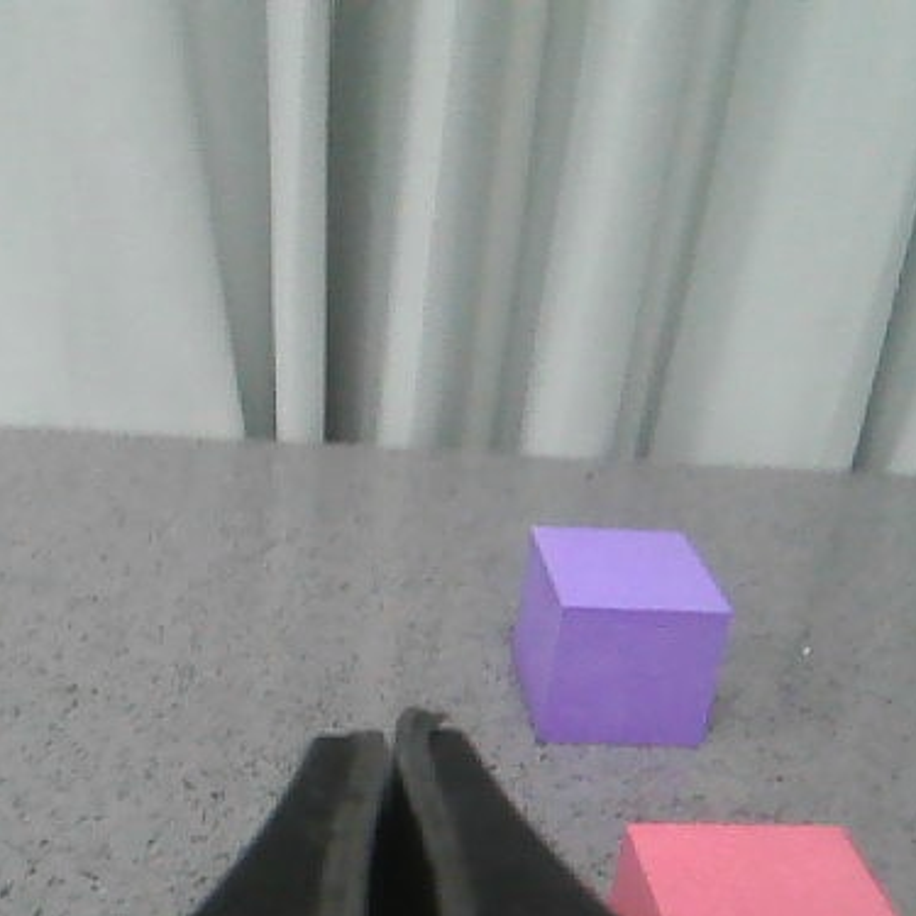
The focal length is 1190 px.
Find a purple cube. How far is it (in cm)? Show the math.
Pixel: (624, 616)
Endpoints: (618, 743), (626, 531)
Size in pixels = sqrt((626 - 618)**2 + (743 - 531)**2) = 212 px
Real size ~ 8.0 cm
Depth = focal length * real size / size in pixels = 1190 * 8.0 / 212 = 44.9 cm
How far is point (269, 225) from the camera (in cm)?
63.3
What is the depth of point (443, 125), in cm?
59.3
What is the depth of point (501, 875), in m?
0.088
